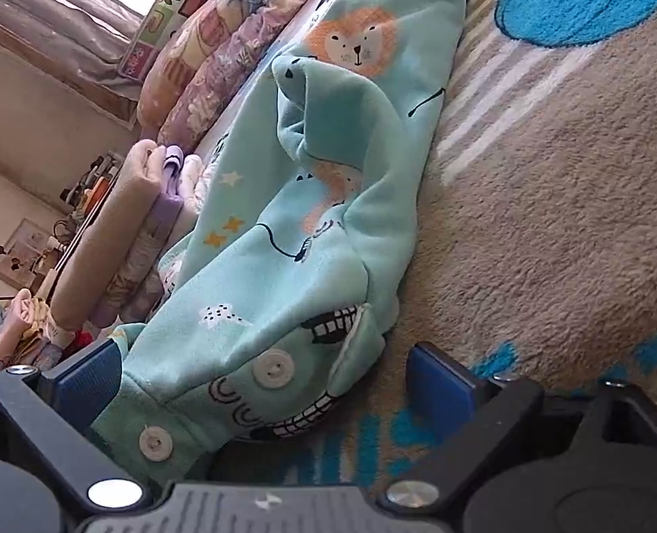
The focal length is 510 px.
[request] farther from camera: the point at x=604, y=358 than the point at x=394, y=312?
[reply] Nope.
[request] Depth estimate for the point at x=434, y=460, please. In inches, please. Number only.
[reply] 2.7
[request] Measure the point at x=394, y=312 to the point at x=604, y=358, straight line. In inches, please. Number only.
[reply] 3.2
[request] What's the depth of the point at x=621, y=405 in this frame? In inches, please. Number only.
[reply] 3.1
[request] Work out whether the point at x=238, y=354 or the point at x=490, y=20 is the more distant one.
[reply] point at x=490, y=20
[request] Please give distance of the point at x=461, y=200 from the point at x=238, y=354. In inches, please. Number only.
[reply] 3.8
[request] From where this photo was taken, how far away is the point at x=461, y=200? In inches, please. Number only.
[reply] 7.1
